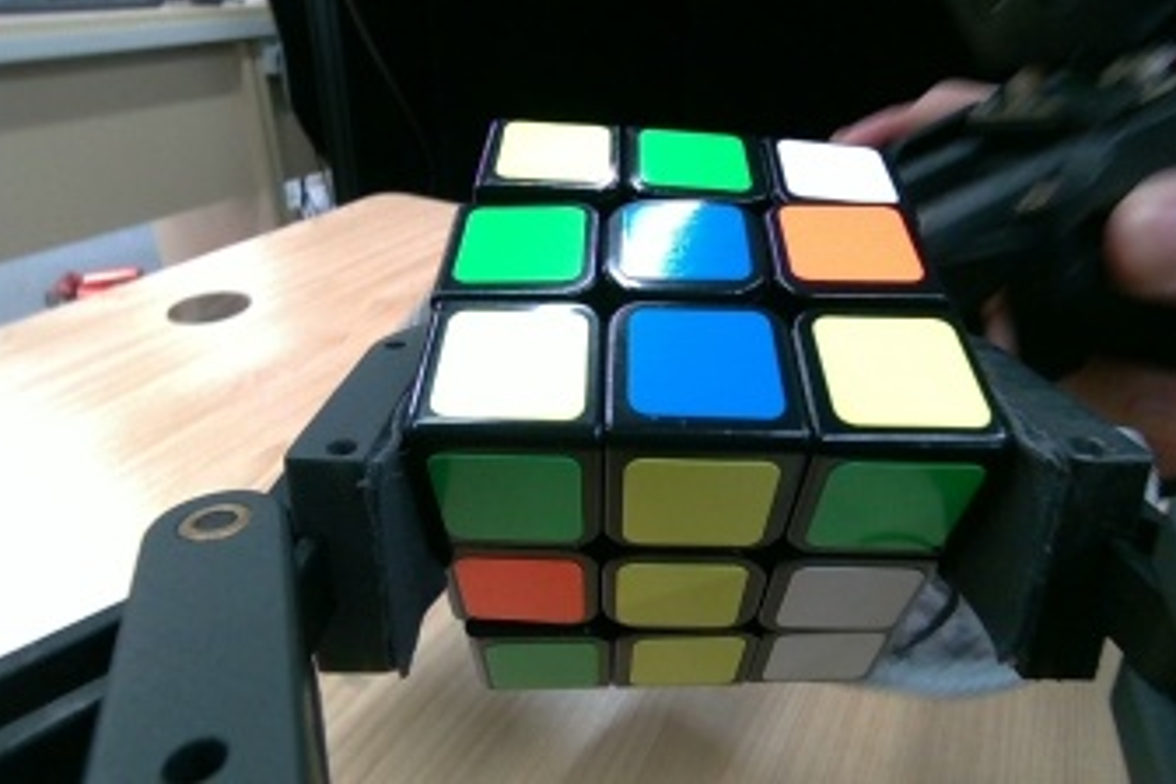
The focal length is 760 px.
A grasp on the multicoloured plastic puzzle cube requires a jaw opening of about 0.06m.
